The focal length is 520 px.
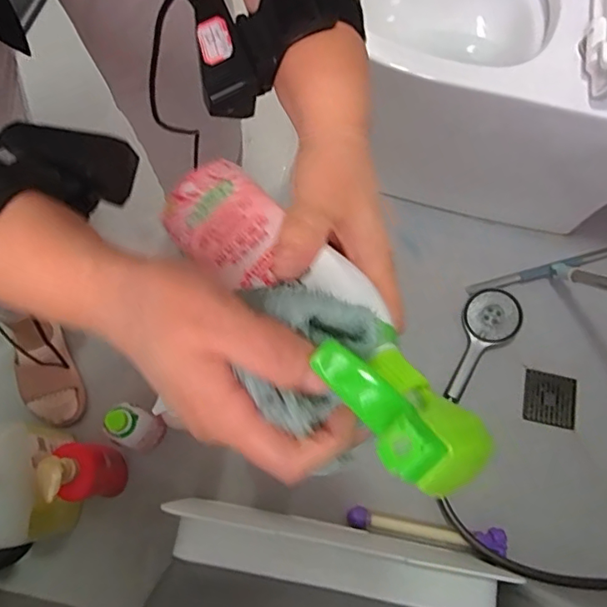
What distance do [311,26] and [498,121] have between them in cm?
60.5

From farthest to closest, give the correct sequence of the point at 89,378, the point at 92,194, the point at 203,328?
the point at 89,378 > the point at 92,194 > the point at 203,328

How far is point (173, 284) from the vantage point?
0.669 ft

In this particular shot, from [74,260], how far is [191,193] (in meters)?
0.104

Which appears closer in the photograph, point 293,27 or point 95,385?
point 293,27

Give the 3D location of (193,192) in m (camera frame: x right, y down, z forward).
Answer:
(-0.065, -0.066, 0.307)

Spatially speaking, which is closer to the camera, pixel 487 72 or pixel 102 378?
pixel 487 72

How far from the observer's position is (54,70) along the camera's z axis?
98.9cm

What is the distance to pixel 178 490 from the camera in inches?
35.78

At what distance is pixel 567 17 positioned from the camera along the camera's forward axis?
774 mm

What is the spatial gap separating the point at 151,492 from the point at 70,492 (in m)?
0.178

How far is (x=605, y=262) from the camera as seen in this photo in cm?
111.1

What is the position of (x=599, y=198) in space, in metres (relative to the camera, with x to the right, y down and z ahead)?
(0.656, -0.232, 1.158)

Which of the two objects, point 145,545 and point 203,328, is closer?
point 203,328

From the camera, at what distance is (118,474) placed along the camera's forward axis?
93.1cm

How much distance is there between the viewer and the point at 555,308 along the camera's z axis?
1.059 m

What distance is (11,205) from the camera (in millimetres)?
230

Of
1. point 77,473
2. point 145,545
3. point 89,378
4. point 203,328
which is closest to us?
point 203,328

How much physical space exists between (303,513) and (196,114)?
669 mm

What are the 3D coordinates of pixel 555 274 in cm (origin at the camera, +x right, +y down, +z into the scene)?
(49.3, -5.6, 102.0)

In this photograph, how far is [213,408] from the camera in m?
0.204

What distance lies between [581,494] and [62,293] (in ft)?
3.390

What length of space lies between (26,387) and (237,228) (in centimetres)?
83.2
